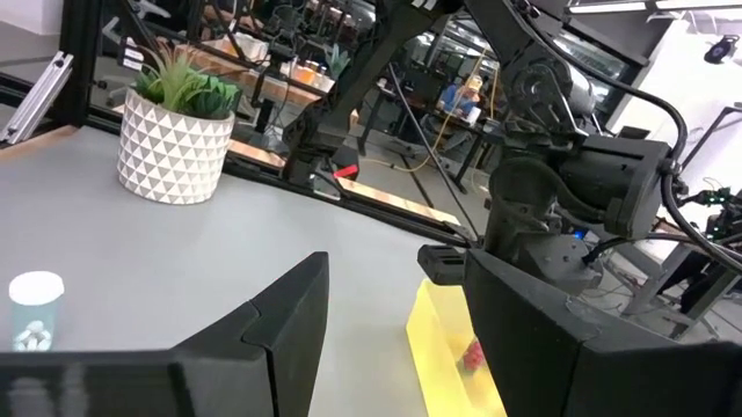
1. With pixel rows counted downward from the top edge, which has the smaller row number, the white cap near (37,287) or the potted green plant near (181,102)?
the potted green plant
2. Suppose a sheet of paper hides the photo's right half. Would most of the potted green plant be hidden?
no
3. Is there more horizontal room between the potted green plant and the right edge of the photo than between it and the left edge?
yes
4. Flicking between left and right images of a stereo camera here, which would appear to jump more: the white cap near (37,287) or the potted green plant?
the white cap
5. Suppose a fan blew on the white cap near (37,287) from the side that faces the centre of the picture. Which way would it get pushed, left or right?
left
